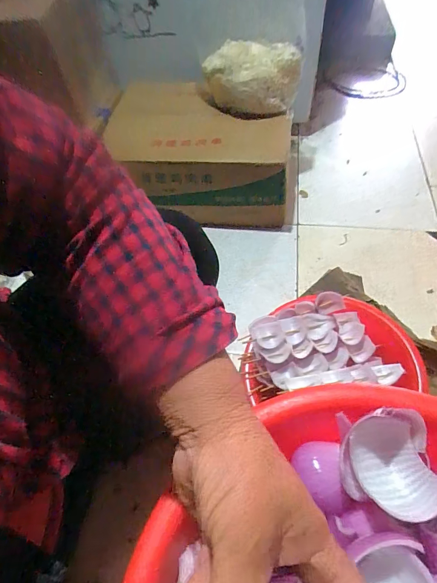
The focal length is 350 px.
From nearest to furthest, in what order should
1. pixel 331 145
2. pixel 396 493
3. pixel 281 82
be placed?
pixel 396 493 → pixel 281 82 → pixel 331 145

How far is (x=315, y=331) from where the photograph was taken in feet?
2.012

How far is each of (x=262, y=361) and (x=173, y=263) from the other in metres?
0.377

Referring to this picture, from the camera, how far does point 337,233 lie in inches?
35.09

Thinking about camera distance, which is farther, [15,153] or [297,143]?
[297,143]

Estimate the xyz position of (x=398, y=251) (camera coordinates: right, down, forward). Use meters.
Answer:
(0.429, -0.095, 0.834)

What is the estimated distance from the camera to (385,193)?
947 millimetres

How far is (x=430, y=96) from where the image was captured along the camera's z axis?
1182 millimetres

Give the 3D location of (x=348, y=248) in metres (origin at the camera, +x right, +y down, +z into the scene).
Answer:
(0.317, -0.104, 0.854)

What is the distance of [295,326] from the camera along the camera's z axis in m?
0.614

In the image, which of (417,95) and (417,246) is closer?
(417,246)

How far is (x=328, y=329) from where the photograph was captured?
0.609 meters

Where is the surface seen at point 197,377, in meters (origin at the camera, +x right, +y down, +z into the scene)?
(-0.012, 0.051, 0.209)

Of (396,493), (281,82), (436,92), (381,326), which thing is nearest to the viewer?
(396,493)

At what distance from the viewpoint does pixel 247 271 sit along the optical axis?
0.844 metres

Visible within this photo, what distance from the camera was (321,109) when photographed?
1.261 m

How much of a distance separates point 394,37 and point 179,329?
178.5 cm

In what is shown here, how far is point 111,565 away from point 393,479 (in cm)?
46.4

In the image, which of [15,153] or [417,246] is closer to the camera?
[15,153]

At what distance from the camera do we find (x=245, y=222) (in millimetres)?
897

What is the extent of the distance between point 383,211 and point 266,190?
337 millimetres

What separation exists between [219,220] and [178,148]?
0.200m

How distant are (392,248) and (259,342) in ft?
1.543
